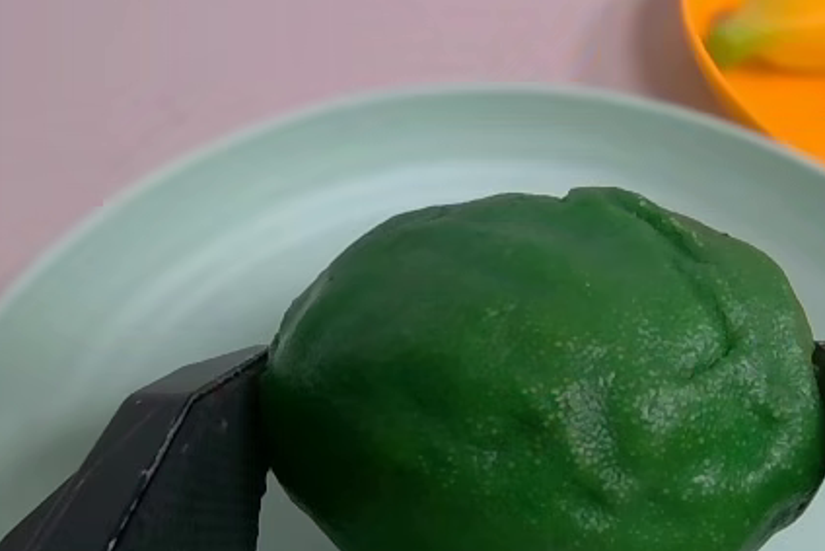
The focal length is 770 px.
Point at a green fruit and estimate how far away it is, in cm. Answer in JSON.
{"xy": [543, 411], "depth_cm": 7.5}
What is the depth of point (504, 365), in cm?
7.6
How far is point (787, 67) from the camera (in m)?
0.22
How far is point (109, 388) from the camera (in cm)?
13.7
